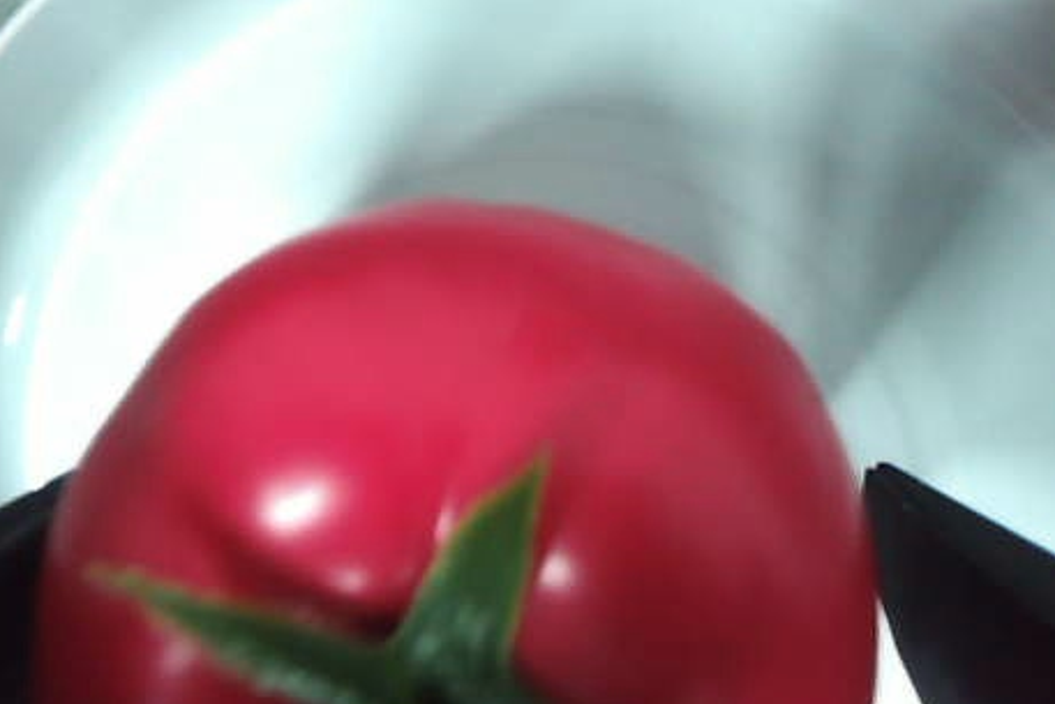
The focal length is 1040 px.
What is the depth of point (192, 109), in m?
0.141
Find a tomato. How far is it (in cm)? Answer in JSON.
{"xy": [416, 358], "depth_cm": 7.8}
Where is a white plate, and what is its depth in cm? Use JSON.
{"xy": [707, 28], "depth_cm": 12.9}
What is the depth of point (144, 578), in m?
0.071
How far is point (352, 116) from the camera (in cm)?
13.9
